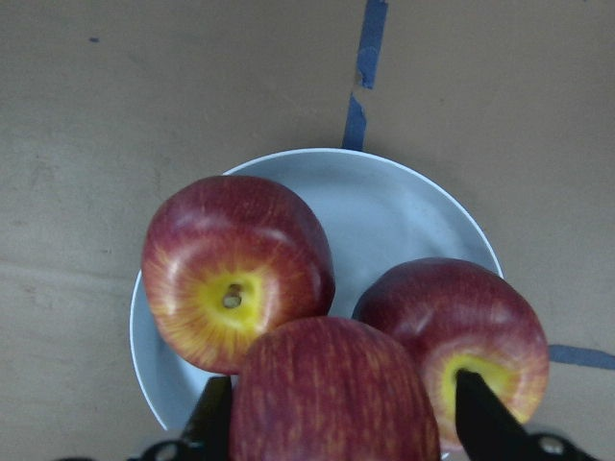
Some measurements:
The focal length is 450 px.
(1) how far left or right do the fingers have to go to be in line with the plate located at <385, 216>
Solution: 2.5 cm to the right
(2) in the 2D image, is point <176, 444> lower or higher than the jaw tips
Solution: lower
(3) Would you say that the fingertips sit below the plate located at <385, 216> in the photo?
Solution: yes
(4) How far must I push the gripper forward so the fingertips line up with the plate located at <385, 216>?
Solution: 6.3 cm
